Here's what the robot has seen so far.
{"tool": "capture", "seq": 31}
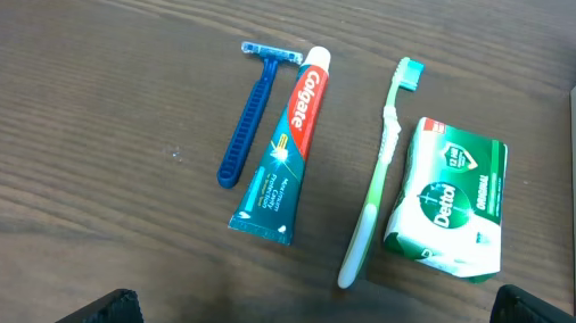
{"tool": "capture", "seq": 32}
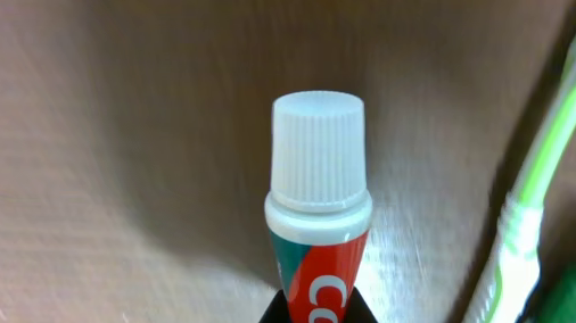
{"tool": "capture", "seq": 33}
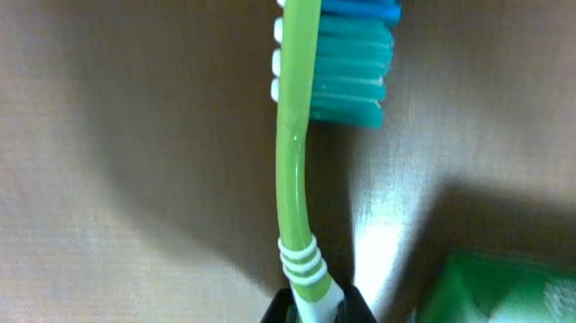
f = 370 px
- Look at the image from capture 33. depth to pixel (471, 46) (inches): 2.5
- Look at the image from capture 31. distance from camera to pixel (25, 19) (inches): 11.6
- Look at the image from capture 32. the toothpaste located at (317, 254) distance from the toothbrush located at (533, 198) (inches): 2.0
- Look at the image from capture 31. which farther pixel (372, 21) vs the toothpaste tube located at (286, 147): pixel (372, 21)
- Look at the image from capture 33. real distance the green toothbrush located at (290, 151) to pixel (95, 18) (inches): 1.5
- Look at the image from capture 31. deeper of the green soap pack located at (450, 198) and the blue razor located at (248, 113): blue razor
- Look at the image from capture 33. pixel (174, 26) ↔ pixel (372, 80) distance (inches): 1.3
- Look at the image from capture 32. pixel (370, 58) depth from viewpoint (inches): 2.9
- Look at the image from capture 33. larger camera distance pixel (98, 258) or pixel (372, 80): pixel (98, 258)
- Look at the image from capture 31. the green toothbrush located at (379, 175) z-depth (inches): 8.9
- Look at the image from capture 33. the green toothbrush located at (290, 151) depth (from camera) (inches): 2.6
